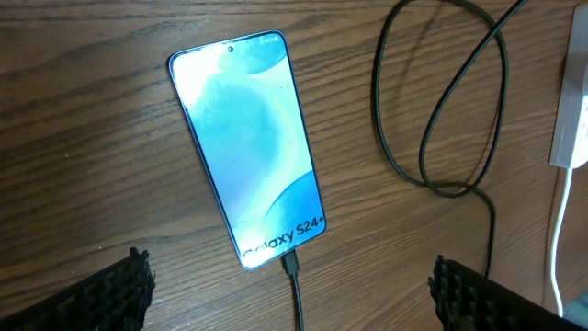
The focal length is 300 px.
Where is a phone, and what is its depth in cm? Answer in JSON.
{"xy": [231, 74], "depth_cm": 18.3}
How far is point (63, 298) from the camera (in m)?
0.064
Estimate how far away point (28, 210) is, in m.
0.161
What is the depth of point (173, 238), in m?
0.201
